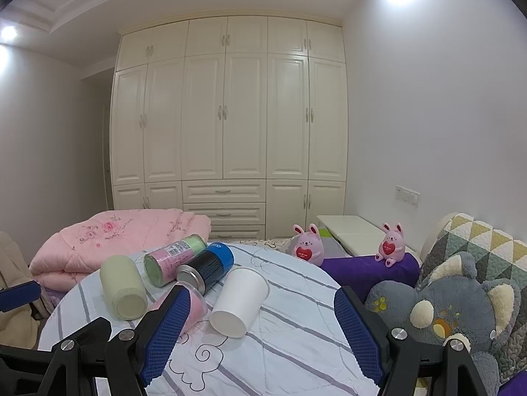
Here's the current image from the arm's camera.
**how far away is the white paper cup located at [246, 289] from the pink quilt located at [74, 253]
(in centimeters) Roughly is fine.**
97 centimeters

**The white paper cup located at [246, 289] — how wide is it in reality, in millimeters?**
57 millimeters

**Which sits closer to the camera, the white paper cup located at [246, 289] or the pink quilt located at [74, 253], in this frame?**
the white paper cup

